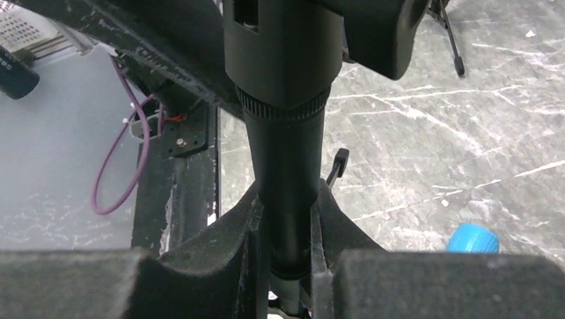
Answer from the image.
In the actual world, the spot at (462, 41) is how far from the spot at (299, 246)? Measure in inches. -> 18.7 in.
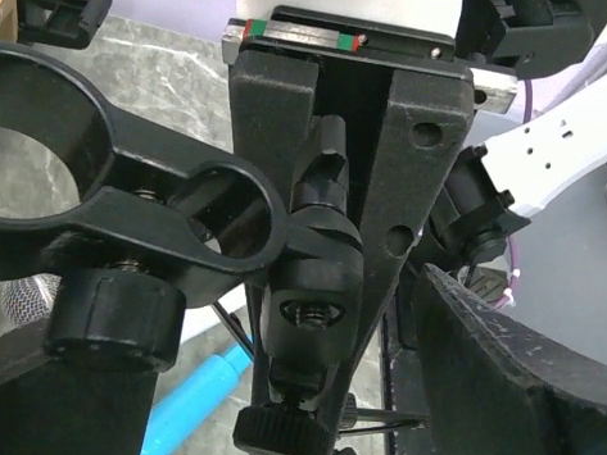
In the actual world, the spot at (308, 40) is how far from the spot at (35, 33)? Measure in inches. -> 13.6 in.
